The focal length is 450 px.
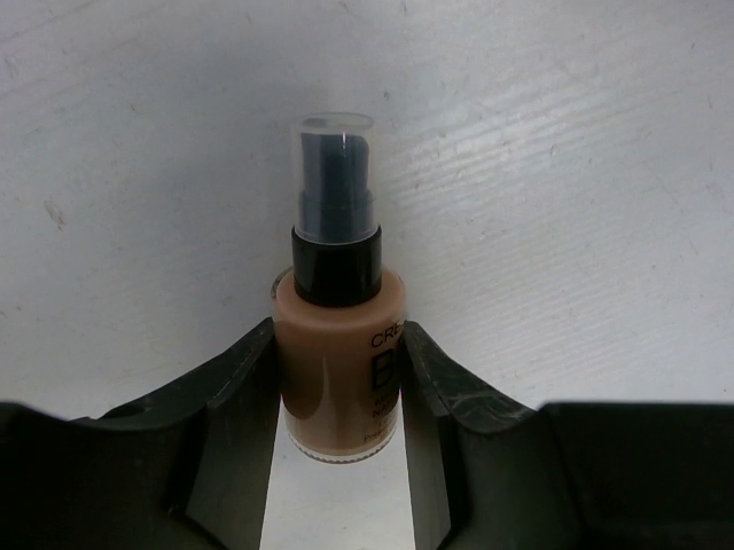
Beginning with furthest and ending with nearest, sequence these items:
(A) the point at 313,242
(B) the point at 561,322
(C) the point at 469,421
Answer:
(B) the point at 561,322 → (A) the point at 313,242 → (C) the point at 469,421

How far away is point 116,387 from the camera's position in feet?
0.513

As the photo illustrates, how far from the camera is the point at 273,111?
117 millimetres

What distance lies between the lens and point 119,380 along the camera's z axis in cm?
15.5

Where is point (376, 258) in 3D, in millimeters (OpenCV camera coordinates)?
(5, -5, 112)

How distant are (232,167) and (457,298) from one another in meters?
0.082

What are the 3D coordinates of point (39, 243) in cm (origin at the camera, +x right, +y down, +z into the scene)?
(-9.2, -1.0, 12.9)

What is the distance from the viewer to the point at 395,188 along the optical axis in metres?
0.130

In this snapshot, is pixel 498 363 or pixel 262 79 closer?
pixel 262 79

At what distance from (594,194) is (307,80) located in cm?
9.1

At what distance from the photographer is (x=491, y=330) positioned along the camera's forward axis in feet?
0.518

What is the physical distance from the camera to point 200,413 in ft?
0.237

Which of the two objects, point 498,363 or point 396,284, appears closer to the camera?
point 396,284

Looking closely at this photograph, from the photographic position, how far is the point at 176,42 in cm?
10.7

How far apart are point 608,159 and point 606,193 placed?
1.0cm

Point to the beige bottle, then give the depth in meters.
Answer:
[338,378], 0.115 meters

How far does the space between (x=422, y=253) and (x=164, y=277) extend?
8.0 cm

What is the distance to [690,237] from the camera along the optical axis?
14.6cm
